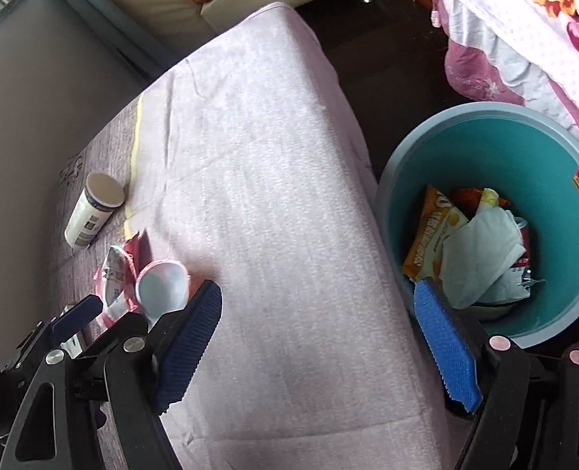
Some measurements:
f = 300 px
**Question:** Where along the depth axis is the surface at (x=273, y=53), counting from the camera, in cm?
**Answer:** 29.5

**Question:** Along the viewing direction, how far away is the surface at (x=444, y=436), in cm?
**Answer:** 15.5

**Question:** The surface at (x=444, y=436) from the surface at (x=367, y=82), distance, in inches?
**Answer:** 37.5

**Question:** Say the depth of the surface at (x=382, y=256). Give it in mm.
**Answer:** 202

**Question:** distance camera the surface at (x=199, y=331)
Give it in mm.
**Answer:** 99

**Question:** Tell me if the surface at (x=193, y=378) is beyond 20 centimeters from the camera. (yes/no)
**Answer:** yes

